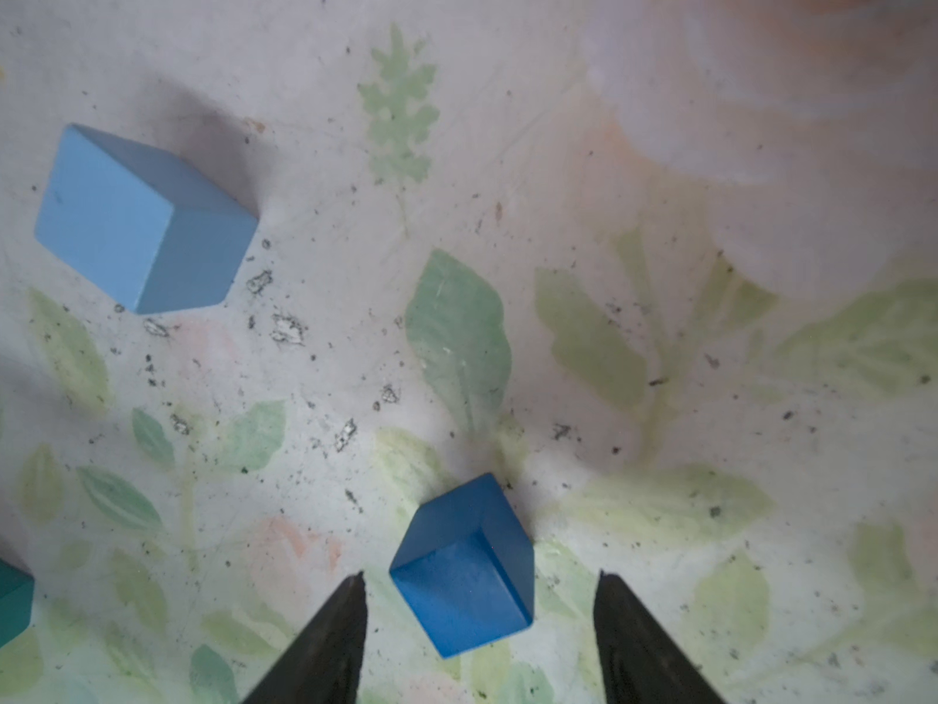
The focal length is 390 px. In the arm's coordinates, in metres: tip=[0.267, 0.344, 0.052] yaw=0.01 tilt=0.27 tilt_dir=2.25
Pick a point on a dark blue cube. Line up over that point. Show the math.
Dark blue cube: at (464, 567)
Where the gripper would land: (482, 569)
Offset right in the image ≈ -0.004 m
Offset up in the image ≈ 0.000 m
Image right, in the arm's axes = (cos(yaw), sin(yaw)) = (cos(0.01), sin(0.01)) = (1.000, 0.010)
Image up, in the arm's axes = (-sin(yaw), cos(yaw)) = (-0.010, 1.000)
Move = offset right · image right + offset up · image up = -0.004 · (1.000, 0.010) + 0.000 · (-0.010, 1.000) = (-0.004, 0.000) m
New position = tip + move = (0.267, 0.344) + (-0.004, 0.000) = (0.263, 0.344) m
Length of the move = √((-0.004)² + 0.000²) = 0.004 m
Lined up to begin with (within 0.02 m)? 0.004 < 0.02, so yes
